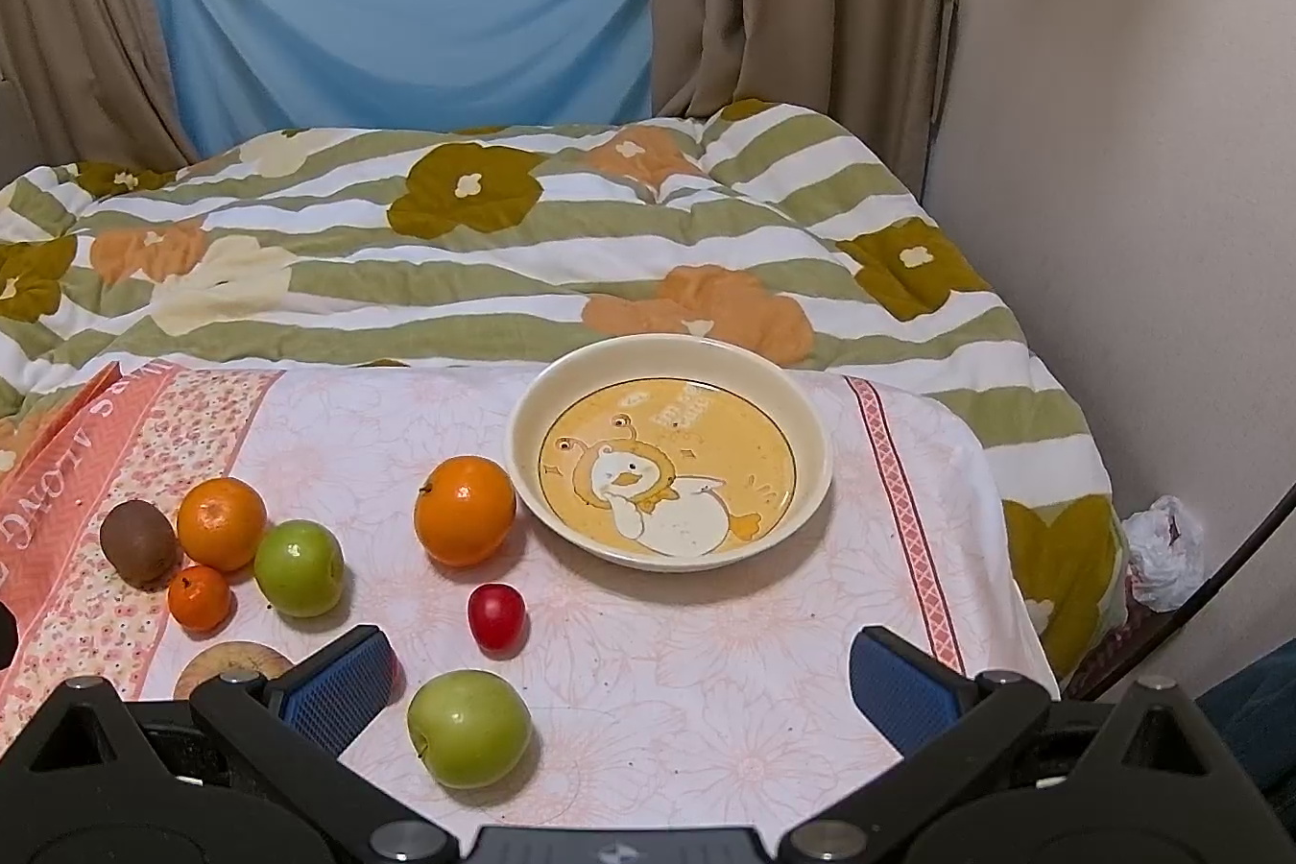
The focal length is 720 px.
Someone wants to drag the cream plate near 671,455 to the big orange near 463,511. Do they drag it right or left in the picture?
Left

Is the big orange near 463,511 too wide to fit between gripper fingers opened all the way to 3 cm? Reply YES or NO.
YES

